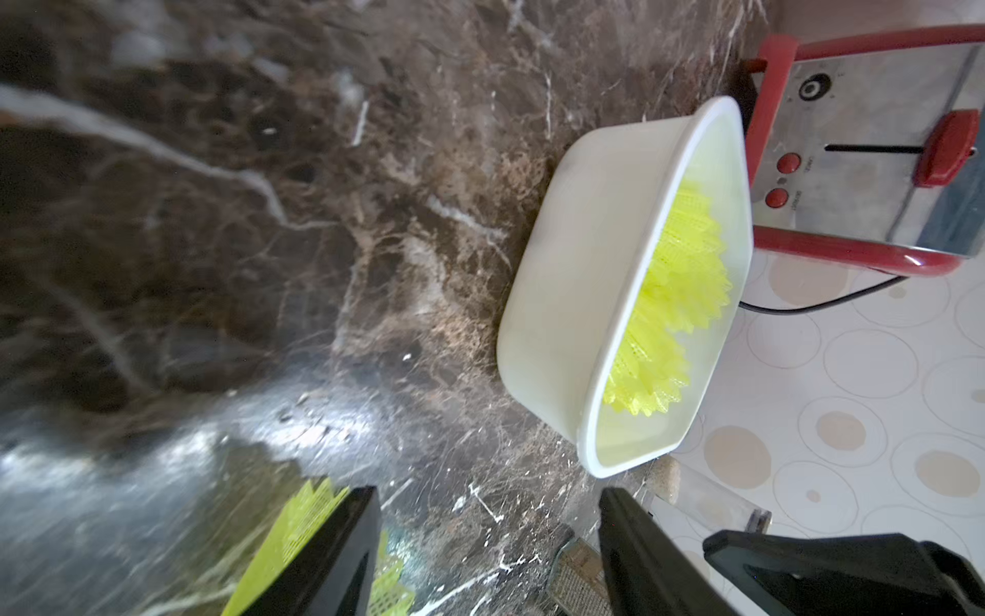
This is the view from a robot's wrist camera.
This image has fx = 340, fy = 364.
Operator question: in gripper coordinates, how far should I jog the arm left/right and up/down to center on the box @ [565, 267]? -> Right 3.3 centimetres, up 3.7 centimetres.
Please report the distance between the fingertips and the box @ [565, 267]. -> About 8.9 centimetres.
